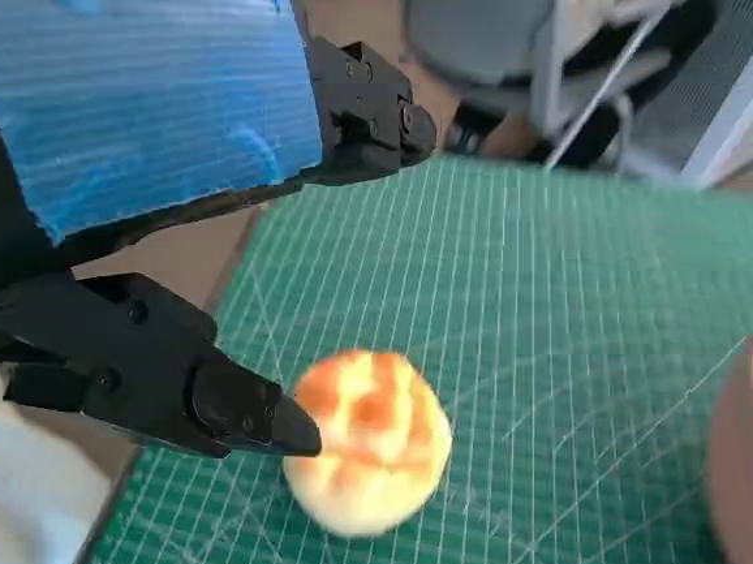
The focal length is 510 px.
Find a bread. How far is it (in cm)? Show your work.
Position in the image: (383, 423)
Endpoints: (354, 536), (384, 353)
Apparent span = sqrt((384 - 354)**2 + (536 - 353)**2) = 185 px
True span ~ 7.5 cm
Depth = focal length * true span / apparent span = 510 * 7.5 / 185 = 20.7 cm
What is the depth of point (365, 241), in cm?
33.2
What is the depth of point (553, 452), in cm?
23.9
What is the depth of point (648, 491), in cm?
22.7
